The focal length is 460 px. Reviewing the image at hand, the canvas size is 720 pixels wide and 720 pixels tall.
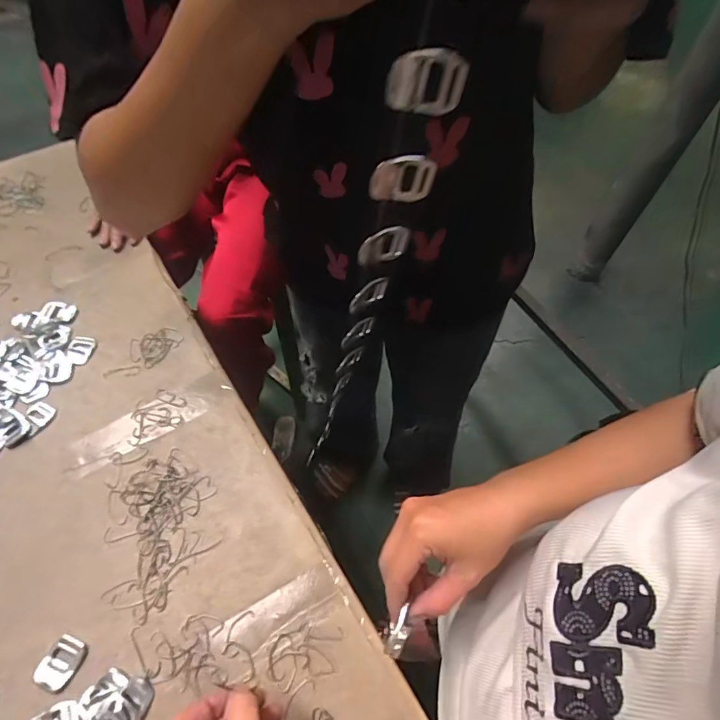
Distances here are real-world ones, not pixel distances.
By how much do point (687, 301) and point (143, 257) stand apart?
1682mm

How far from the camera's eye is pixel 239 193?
792 millimetres

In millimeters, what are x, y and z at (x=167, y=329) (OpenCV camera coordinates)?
(-244, -38, 585)

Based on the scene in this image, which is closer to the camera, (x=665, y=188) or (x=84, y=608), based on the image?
(x=84, y=608)

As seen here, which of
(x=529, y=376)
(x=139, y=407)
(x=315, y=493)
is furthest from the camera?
(x=529, y=376)

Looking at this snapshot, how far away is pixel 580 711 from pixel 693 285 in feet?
5.676

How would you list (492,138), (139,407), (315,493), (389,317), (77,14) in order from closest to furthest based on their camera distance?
(77,14) < (492,138) < (139,407) < (389,317) < (315,493)

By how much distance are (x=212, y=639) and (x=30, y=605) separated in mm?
173

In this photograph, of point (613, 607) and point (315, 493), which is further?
point (315, 493)

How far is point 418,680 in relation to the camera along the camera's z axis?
56.3 centimetres

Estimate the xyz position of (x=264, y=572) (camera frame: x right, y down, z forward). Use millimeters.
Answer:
(-91, 202, 439)

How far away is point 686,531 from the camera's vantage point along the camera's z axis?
219mm

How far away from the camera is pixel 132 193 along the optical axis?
346 millimetres

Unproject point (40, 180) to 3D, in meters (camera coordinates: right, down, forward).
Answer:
(-0.495, -0.278, 0.716)

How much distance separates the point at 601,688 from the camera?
0.686 feet

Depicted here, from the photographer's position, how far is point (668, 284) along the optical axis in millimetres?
1508

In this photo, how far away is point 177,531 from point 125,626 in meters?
0.087

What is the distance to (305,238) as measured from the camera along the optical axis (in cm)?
63.5

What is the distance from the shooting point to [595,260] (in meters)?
1.565

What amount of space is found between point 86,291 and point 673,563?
0.672 m

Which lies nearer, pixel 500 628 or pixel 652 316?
pixel 500 628

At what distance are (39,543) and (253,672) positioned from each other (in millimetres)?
247

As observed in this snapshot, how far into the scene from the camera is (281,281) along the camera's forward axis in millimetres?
707
